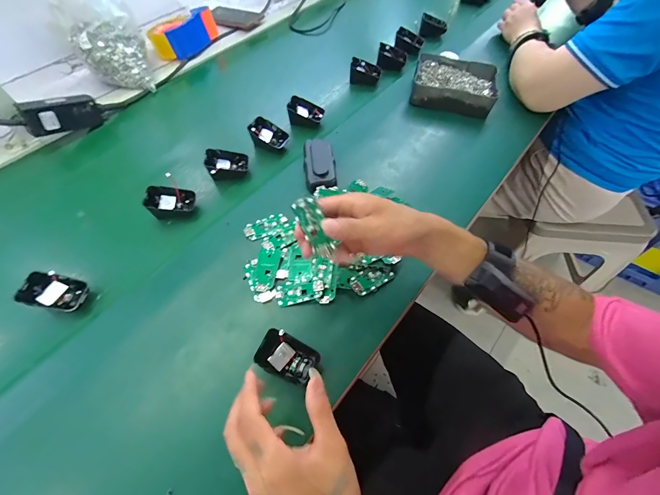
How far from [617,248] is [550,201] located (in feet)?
0.872

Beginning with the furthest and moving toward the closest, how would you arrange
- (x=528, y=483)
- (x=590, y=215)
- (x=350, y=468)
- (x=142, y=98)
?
(x=590, y=215), (x=142, y=98), (x=528, y=483), (x=350, y=468)

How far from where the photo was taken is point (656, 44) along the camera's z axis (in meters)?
0.458

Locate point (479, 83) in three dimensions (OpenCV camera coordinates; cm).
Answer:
(30.8, -33.7, 62.3)

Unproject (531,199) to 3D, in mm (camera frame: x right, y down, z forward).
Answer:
(494, -118, 742)

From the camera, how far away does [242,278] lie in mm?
420

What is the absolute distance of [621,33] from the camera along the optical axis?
19.21 inches

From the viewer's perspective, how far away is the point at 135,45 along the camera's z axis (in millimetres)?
647

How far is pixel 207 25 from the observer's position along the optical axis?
71.4 cm

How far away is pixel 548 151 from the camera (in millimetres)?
695

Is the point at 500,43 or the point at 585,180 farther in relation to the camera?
the point at 500,43

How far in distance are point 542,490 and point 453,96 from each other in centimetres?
62.4

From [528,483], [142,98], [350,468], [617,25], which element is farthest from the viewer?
[142,98]

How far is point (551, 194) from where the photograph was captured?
2.325 ft

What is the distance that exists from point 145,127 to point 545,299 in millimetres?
783

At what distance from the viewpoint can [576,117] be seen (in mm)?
639

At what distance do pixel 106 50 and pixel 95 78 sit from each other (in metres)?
0.081

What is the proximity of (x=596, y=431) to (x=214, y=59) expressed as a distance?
1254 mm

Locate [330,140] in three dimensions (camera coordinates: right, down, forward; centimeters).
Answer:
(0.2, -19.6, 55.6)

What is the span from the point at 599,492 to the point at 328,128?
626 mm

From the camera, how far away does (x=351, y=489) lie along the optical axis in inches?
9.47

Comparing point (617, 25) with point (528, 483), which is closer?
point (528, 483)

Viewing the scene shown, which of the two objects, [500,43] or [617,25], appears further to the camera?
[500,43]
